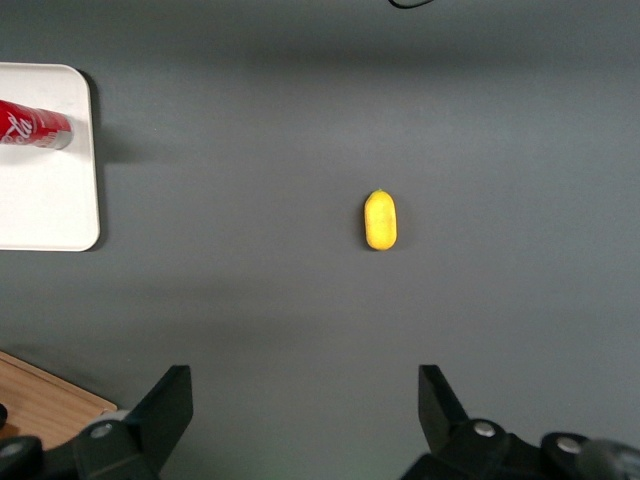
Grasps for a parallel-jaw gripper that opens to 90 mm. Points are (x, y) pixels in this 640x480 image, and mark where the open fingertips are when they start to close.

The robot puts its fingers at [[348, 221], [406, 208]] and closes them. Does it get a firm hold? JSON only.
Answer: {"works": true}

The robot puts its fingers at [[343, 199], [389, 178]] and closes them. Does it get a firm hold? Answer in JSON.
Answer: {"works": false, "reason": "slips"}

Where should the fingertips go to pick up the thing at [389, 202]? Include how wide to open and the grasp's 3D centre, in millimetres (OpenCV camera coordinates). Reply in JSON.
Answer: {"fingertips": [[356, 220], [399, 218]], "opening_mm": 63, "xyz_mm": [78, -31, 568]}

